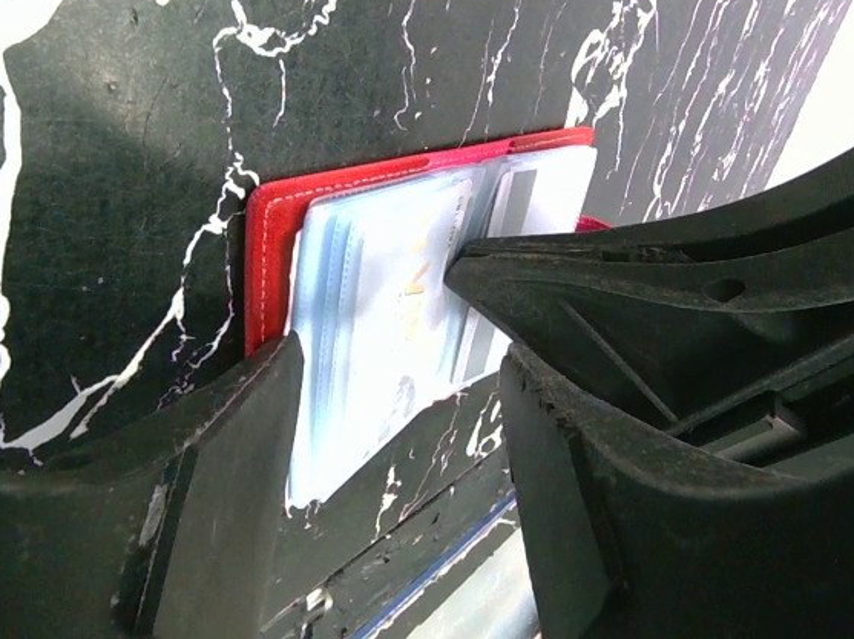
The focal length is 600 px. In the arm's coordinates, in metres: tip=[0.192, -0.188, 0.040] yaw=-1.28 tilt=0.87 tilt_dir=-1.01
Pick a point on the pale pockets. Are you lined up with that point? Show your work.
Pale pockets: at (385, 317)
Where the gripper would land if lowered vertically: (341, 316)
Error right in the image ~ 0.016 m
Error up in the image ~ -0.011 m
Image right, in the arm's axes = (cos(yaw), sin(yaw)) = (cos(-1.28), sin(-1.28)) = (0.287, -0.958)
Image up, in the arm's axes = (-sin(yaw), cos(yaw)) = (0.958, 0.287)
Move = error right * image right + error up * image up = 0.016 * (0.287, -0.958) + (-0.011) * (0.958, 0.287) = (-0.006, -0.018) m
New position = tip + move = (0.192, -0.188) + (-0.006, -0.018) = (0.186, -0.206) m
Distance to move = sqrt((-0.006)**2 + (-0.018)**2) = 0.019 m
Lined up (within 0.02 m)? 0.019 < 0.02, so yes
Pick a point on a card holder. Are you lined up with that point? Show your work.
Card holder: at (269, 233)
Where the gripper would land if lowered vertically: (341, 316)
Error right in the image ~ -0.015 m
Error up in the image ~ 0.033 m
Image right, in the arm's axes = (cos(yaw), sin(yaw)) = (cos(-1.28), sin(-1.28)) = (0.287, -0.958)
Image up, in the arm's axes = (-sin(yaw), cos(yaw)) = (0.958, 0.287)
Move = error right * image right + error up * image up = -0.015 * (0.287, -0.958) + 0.033 * (0.958, 0.287) = (0.027, 0.024) m
New position = tip + move = (0.192, -0.188) + (0.027, 0.024) = (0.219, -0.164) m
Distance to move = sqrt(0.027**2 + 0.024**2) = 0.036 m
Lined up (within 0.02 m)? 0.036 >= 0.02, so no
